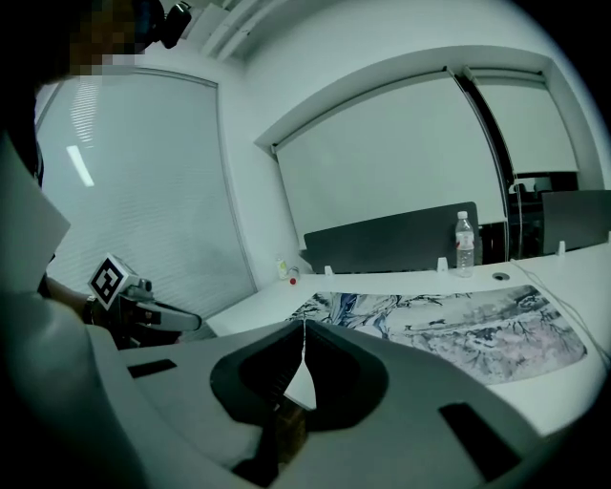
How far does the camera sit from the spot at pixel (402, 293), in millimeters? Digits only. 416
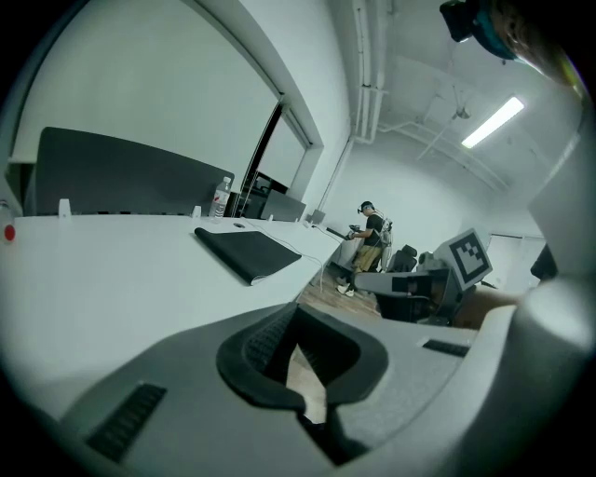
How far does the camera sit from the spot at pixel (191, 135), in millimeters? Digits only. 502
